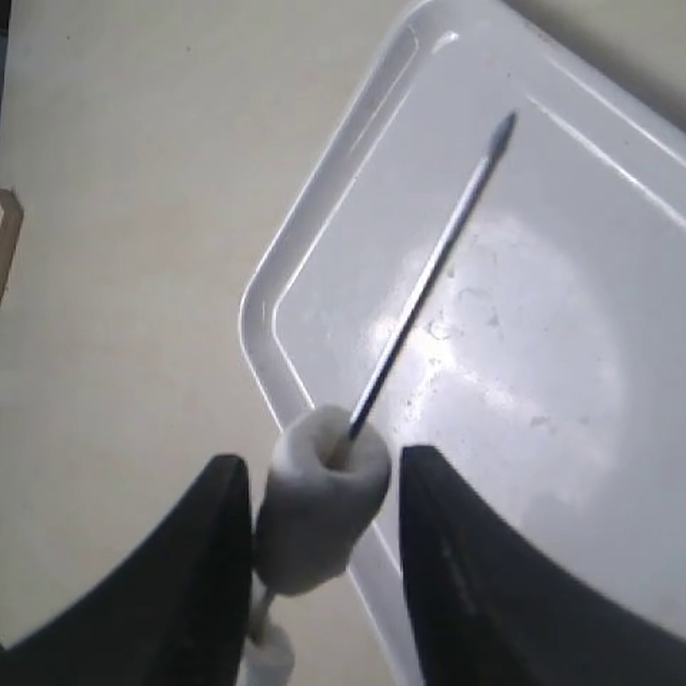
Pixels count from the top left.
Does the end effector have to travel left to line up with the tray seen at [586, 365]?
No.
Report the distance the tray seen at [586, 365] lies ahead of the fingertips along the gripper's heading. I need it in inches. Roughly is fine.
~4 in.
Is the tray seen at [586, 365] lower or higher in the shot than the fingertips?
Higher.
